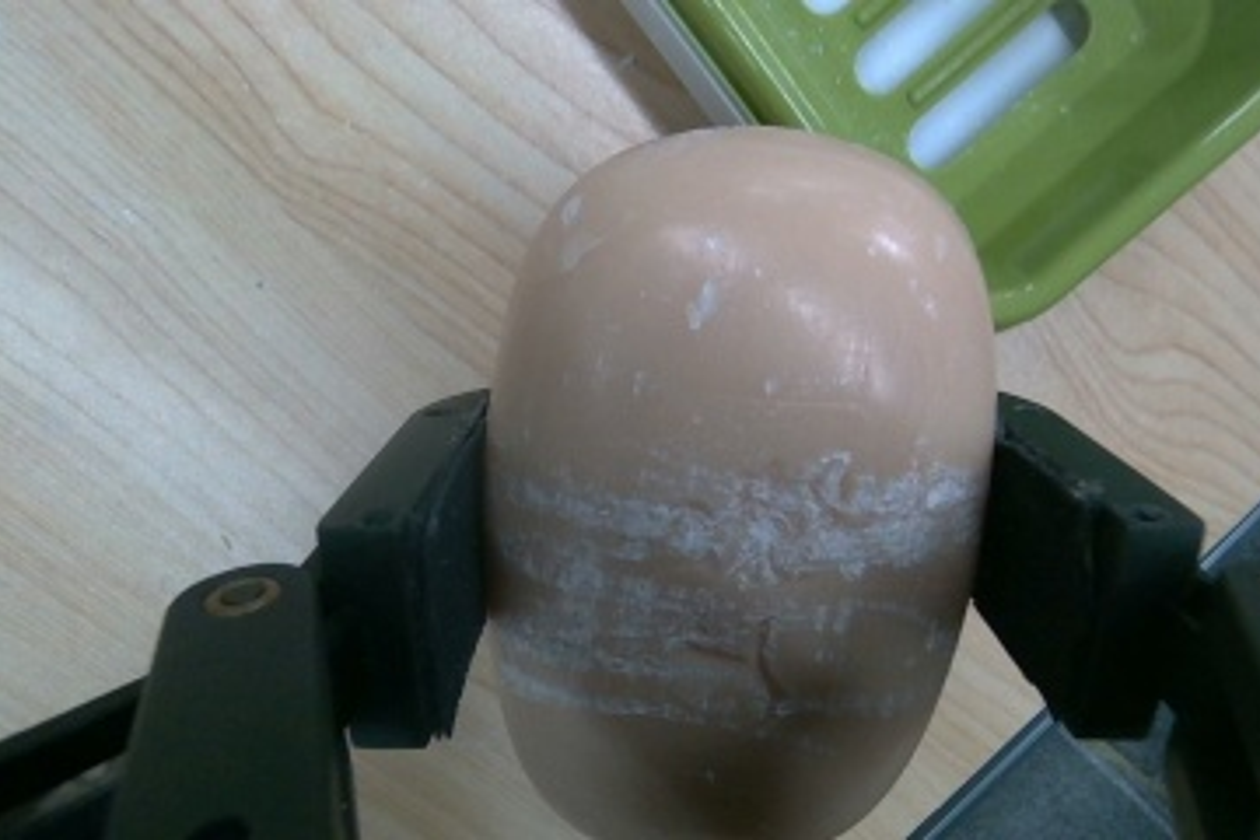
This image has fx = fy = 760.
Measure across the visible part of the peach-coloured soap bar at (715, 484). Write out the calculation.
True span ~ 5.2 cm
Edges: (488, 484), (985, 484)
Apparent span = 985 - 488 = 497 px
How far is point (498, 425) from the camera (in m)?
0.08
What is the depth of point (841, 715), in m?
0.08
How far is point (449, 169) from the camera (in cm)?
14.3
